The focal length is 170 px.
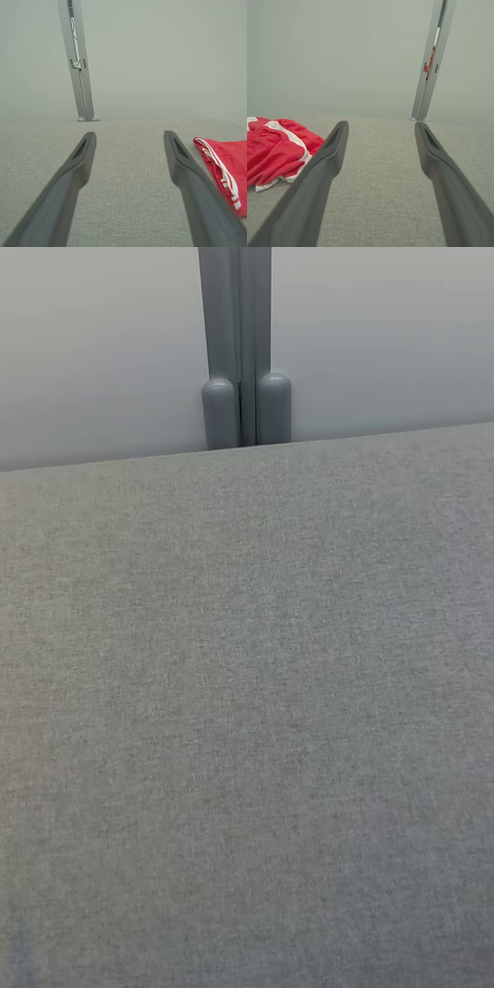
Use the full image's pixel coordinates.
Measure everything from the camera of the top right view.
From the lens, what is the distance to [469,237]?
0.165 ft

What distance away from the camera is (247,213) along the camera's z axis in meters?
0.217

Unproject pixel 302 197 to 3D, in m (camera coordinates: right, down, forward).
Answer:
(-0.025, 0.027, 0.062)

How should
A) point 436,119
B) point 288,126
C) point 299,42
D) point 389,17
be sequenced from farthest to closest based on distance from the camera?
point 436,119, point 299,42, point 389,17, point 288,126

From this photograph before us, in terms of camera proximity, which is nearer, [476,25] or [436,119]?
[476,25]

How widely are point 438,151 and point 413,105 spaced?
2.399ft

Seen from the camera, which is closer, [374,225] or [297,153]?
[374,225]

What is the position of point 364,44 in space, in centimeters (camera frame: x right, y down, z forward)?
(-2.5, -31.8, 66.2)

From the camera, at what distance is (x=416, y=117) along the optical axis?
809 mm

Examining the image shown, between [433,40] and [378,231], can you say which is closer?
[378,231]

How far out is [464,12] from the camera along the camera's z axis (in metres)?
0.602

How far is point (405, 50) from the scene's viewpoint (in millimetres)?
670

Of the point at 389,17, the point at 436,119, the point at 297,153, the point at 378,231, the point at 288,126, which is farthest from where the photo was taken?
the point at 436,119

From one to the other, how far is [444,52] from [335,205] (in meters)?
0.696

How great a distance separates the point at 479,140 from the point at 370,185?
12.51 inches

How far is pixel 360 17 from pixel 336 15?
9.0cm

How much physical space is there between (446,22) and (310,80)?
0.604m

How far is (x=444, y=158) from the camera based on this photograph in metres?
0.076

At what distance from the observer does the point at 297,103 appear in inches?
30.83

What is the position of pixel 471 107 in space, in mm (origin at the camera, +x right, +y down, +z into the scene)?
(483, -75, 783)

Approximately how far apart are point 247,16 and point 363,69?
0.484m

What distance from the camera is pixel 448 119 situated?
0.813 metres

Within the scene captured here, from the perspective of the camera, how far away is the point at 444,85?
2.416 ft
